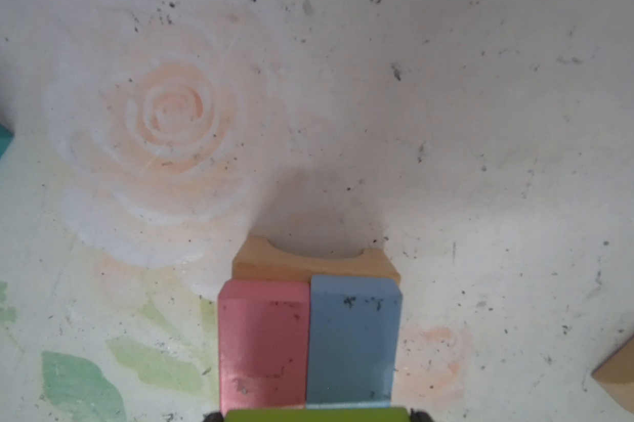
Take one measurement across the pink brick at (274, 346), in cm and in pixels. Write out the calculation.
Physical size ≈ 2.8 cm
Opposite edges: (218, 346), (308, 346)
Size in the image = 308 − 218 = 90 px
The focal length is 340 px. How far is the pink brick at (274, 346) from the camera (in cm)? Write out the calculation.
Depth = focal length × physical size / size in the image = 340 × 2.8 / 90 = 10.6 cm
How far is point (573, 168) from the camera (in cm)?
14.3
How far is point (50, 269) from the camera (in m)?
0.147
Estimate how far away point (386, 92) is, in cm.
13.4
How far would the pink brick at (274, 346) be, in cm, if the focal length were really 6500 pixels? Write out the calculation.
Depth = focal length × physical size / size in the image = 6500 × 2.8 / 90 = 202.2 cm
